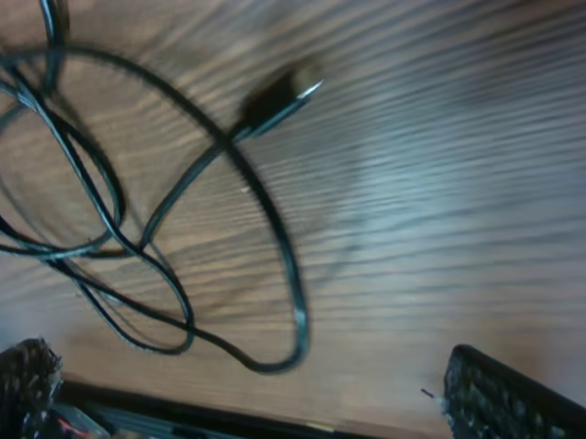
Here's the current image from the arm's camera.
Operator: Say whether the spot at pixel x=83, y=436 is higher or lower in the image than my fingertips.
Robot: Lower
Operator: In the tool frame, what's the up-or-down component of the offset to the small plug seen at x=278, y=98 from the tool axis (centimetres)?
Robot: 5.2 cm up
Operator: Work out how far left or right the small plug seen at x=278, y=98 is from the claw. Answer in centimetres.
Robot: 0.8 cm to the right
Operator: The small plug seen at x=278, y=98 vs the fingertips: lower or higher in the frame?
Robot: Higher
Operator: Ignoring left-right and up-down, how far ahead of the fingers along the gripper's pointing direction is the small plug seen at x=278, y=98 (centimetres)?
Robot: Approximately 7.0 cm
